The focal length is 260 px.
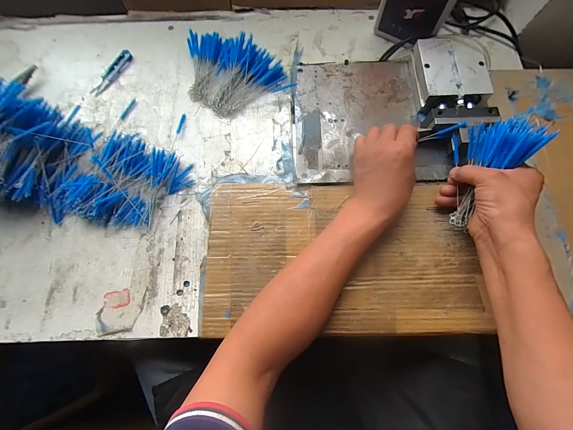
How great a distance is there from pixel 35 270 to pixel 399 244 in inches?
20.88

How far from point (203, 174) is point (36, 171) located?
0.767 ft

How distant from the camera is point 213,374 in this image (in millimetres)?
255

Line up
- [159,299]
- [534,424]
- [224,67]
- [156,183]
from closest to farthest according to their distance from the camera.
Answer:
1. [534,424]
2. [159,299]
3. [156,183]
4. [224,67]

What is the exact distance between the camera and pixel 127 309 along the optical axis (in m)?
0.355

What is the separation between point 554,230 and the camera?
1.192 ft

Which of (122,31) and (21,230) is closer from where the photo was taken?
(21,230)

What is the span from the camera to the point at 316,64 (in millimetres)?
463

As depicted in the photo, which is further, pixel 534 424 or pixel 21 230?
pixel 21 230

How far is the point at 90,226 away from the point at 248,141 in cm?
27.3

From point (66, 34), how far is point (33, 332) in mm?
559

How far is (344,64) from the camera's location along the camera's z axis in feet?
1.497

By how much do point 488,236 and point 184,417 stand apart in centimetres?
36.6

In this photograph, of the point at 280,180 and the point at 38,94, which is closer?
the point at 280,180

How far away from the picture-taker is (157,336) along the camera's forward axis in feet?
1.138

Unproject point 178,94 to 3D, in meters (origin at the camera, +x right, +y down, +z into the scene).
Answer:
(-0.193, -0.216, 0.461)

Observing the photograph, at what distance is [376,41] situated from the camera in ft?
1.584

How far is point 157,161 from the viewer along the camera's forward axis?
1.298 ft

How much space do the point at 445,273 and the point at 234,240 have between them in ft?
0.990

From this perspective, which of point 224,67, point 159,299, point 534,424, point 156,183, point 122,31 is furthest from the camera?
point 122,31

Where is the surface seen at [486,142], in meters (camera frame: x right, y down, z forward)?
(0.258, -0.093, 0.328)

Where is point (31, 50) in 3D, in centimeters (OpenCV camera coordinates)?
(-50.1, -32.3, 50.5)

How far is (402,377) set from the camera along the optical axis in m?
0.400
